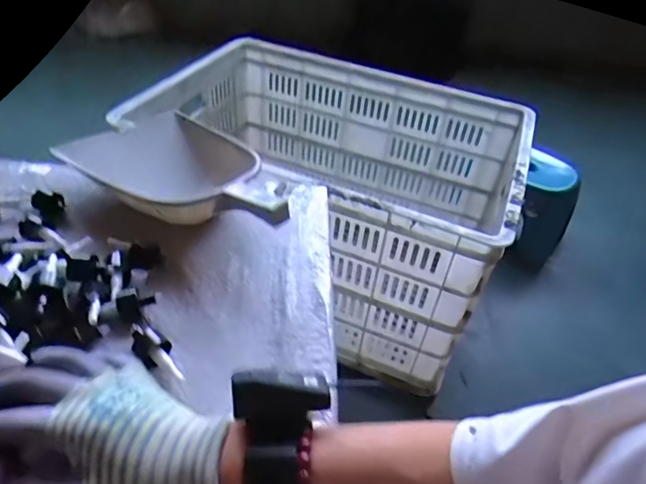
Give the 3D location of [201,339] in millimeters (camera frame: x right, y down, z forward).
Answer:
(-120, 96, 480)

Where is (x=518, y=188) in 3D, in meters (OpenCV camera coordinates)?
(0.318, -0.086, 0.789)

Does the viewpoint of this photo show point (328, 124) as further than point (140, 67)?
No

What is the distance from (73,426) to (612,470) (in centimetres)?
33.5

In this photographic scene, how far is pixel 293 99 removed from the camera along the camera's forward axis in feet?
3.879

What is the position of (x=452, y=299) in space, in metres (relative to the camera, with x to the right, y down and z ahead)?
(0.204, 0.091, 0.766)

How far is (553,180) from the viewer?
130.5 cm

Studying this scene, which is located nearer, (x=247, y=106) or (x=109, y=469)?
(x=109, y=469)

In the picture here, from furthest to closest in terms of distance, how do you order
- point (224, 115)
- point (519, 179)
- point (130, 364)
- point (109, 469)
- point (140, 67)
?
1. point (140, 67)
2. point (224, 115)
3. point (519, 179)
4. point (130, 364)
5. point (109, 469)

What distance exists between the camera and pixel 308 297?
0.538 m

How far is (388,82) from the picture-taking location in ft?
3.513

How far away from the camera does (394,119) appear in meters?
1.116

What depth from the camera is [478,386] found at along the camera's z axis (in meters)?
1.244

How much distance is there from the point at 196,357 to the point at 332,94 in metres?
0.823

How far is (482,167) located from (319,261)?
68.7cm

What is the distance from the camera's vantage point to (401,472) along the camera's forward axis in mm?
329

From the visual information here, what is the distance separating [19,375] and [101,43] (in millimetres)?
1756

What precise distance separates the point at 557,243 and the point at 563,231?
0.125 ft

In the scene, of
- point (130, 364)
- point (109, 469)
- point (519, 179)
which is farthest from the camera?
point (519, 179)

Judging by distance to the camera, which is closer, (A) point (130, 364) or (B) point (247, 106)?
(A) point (130, 364)

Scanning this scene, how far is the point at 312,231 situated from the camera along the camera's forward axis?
621mm

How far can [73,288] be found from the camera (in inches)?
19.42

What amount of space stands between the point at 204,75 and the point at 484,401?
1052 millimetres
